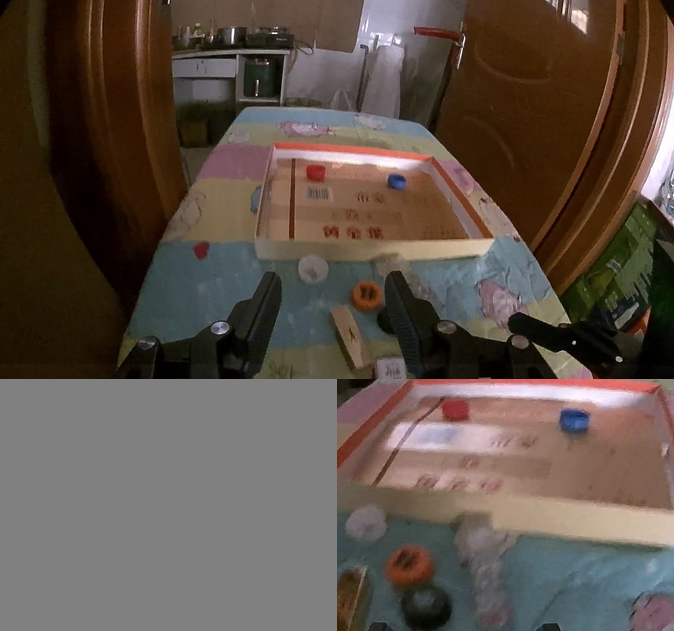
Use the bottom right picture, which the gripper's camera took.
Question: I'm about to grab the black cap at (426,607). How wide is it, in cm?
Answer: 3.1 centimetres

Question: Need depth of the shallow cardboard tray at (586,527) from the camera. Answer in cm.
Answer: The camera is 24.2 centimetres from the shallow cardboard tray at (586,527).

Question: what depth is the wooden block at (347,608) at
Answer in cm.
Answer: The wooden block at (347,608) sits about 21.7 centimetres away.

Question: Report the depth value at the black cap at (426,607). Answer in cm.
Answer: 21.6 centimetres or so.

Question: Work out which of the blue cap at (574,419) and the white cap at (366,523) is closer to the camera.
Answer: Should be the white cap.

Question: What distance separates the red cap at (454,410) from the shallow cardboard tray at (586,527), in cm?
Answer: I'd say 22.0 centimetres.

